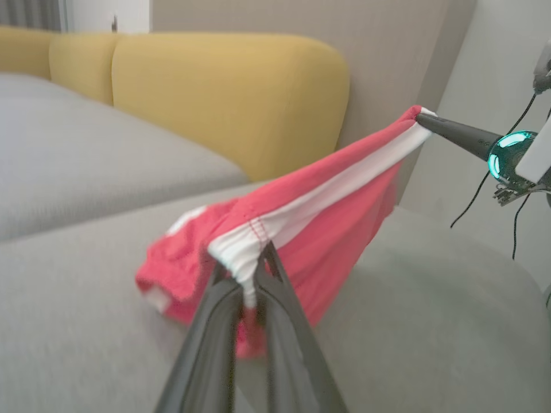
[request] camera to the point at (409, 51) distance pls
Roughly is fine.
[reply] I'd estimate 0.80 m.
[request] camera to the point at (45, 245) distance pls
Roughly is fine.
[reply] I'd estimate 0.27 m.
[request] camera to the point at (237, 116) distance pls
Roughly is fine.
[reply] I'd estimate 0.80 m.
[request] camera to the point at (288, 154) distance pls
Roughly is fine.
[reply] I'd estimate 0.78 m.
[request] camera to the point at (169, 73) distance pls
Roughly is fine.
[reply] I'd estimate 0.99 m.
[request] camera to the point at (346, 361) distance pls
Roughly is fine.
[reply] I'd estimate 0.22 m.
